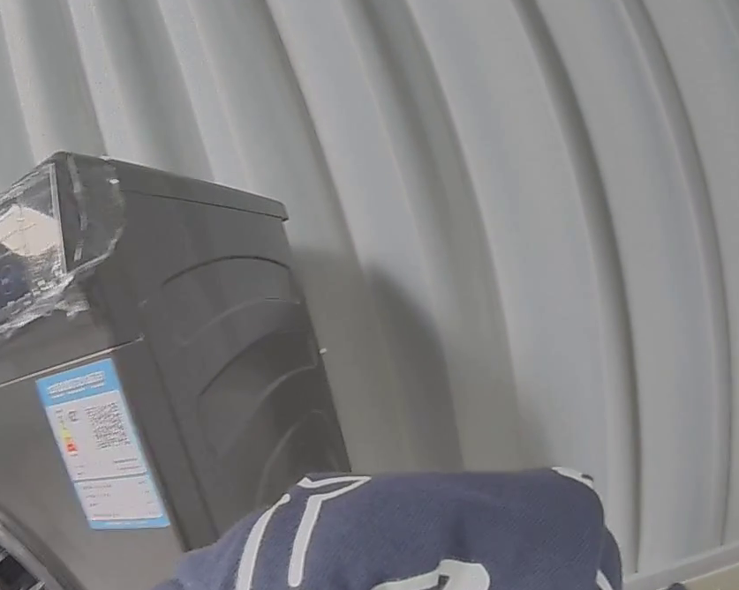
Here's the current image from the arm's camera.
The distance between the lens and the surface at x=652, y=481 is 73.5 centimeters.
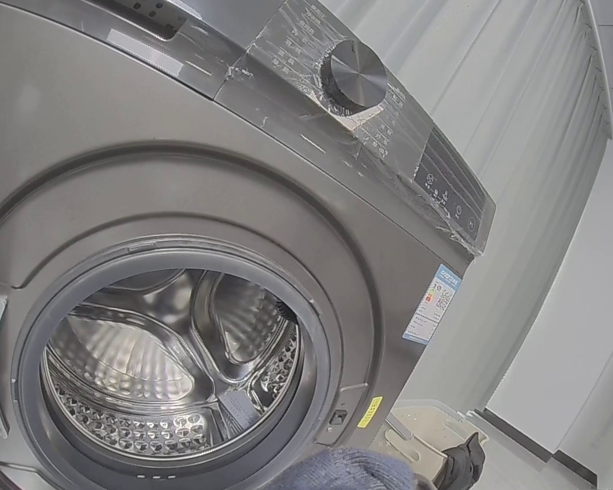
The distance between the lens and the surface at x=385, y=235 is 30.9 centimeters.
